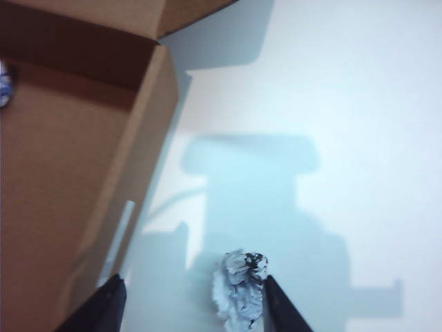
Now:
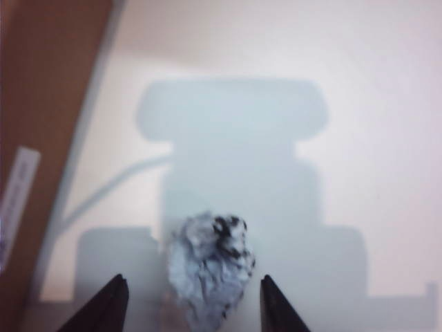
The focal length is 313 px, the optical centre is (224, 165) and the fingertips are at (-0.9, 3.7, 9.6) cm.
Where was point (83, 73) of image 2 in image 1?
[158, 146]
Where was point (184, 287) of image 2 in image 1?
[222, 304]
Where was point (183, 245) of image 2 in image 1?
[222, 273]
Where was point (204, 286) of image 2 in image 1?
[237, 305]
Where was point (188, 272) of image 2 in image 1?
[225, 293]
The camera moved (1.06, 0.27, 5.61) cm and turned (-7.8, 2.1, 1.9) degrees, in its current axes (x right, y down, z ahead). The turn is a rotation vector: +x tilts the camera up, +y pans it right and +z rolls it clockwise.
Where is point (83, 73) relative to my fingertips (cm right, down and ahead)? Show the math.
Same point in image 1: (158, 146)
Lens distortion: small
Corrected for the turn = (158, 146) rotated by (7.8, -2.1, -1.9) degrees = (143, 105)
Parallax in x = 143 − 83 = 60 px
Pixels from centre = 143 − 224 = -81 px
Depth = (focal length × move right − pixels from centre × move ahead) ÷ parallax = (313 × 1.06 − (-81) × 5.61) ÷ 60 = (331.78 − (-454.41)) ÷ 60 = 786.19 ÷ 60 = 13.1 cm
Right of the camera = (x − centre x) × depth ÷ focal length = (83 − 224) × 13.1 ÷ 313 = -5.9 cm
Down from the camera = (y − centre y) × depth ÷ focal length = (73 − 165) × 13.1 ÷ 313 = -3.9 cm
Offset = (right, down, depth) − fingertips = (-5.9, -3.9, 13.1) − (-0.9, 3.7, 9.6) = (-5.0, -7.6, 3.5) cm
Is that point where the fingertips would close? no
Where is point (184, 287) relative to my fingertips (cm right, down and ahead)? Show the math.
Same point in image 1: (222, 304)
Lens distortion: small
Corrected for the turn = (222, 304) rotated by (7.8, -2.1, -1.9) degrees = (215, 256)
Parallax in x = 215 − 184 = 31 px
Pixels from centre = 215 − 224 = -9 px
Depth = (focal length × move right − pixels from centre × move ahead) ÷ parallax = (313 × 1.06 − (-9) × 5.61) ÷ 31 = (331.78 − (-50.49)) ÷ 31 = 382.27 ÷ 31 = 12.3 cm
Right of the camera = (x − centre x) × depth ÷ focal length = (184 − 224) × 12.3 ÷ 313 = -1.6 cm
Down from the camera = (y − centre y) × depth ÷ focal length = (287 − 165) × 12.3 ÷ 313 = 4.8 cm
Offset = (right, down, depth) − fingertips = (-1.6, 4.8, 12.3) − (-0.9, 3.7, 9.6) = (-0.7, 1.1, 2.7) cm
Is that point where the fingertips would close? no
